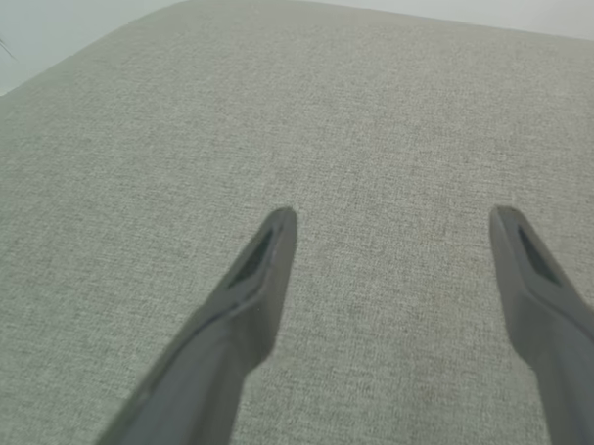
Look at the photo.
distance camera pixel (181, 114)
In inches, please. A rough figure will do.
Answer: 12 inches
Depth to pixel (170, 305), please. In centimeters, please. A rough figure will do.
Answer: 21 centimeters
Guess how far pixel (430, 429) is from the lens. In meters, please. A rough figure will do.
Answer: 0.17 meters
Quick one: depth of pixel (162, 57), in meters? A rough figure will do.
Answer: 0.39 meters
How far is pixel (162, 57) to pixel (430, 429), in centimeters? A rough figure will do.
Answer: 34 centimeters
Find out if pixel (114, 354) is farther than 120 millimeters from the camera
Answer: yes
